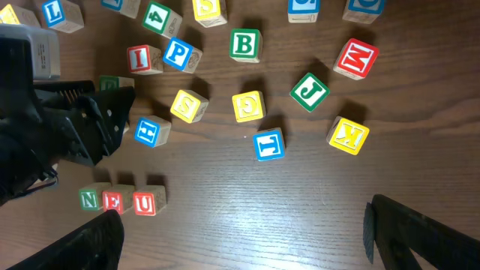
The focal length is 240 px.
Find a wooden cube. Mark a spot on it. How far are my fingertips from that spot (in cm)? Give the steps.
Where the fingertips would meet: pixel (237, 223), depth ~ 9.5 cm
Wooden cube: pixel (145, 64), depth ~ 28.8 cm
Forward = object depth - fingertip depth = 28.8 - 9.5 = 19.3 cm
Right of the fingertips ~ -10.9 cm
Down from the fingertips ~ -11.7 cm
Distance = sqrt(forward**2 + right**2 + down**2) = sqrt(19.3**2 + (-10.9)**2 + (-11.7)**2) = 25.1 cm
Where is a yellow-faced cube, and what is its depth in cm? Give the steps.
Position in the image: (349, 133)
Edge pixels: (332, 129), (363, 142)
Apparent size = sqrt((363 - 332)**2 + (142 - 129)**2) = 34 px
Physical size ~ 3.3 cm
Distance from the camera = focal length * physical size / apparent size = 240 * 3.3 / 34 = 23.3 cm
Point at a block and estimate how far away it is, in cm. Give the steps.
Position in the image: (190, 103)
Edge pixels: (182, 118), (196, 94)
Apparent size = sqrt((196 - 182)**2 + (118 - 94)**2) = 28 px
Physical size ~ 3.3 cm
Distance from the camera = focal length * physical size / apparent size = 240 * 3.3 / 28 = 28.3 cm
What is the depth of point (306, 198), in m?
0.294
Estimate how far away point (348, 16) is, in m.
0.247
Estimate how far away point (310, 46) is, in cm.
27.0
